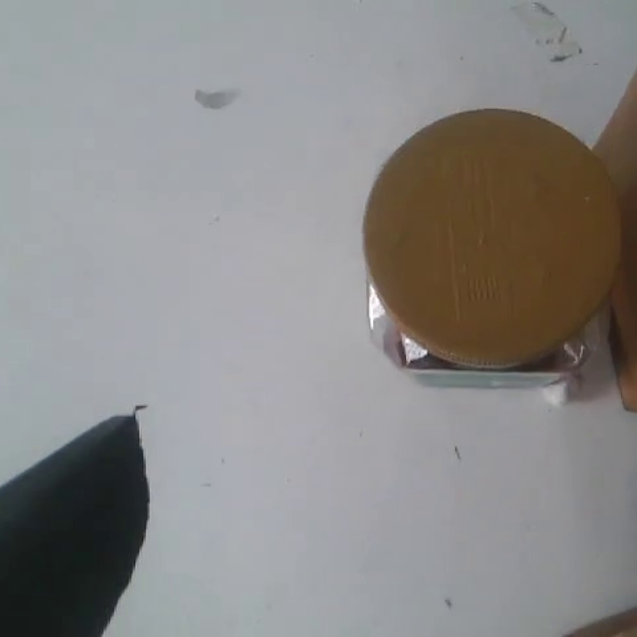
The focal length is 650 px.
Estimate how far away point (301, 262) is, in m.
0.411
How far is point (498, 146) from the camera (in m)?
0.249
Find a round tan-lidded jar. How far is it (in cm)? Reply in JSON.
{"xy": [490, 228], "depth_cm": 24.1}
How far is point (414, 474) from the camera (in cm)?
37.2
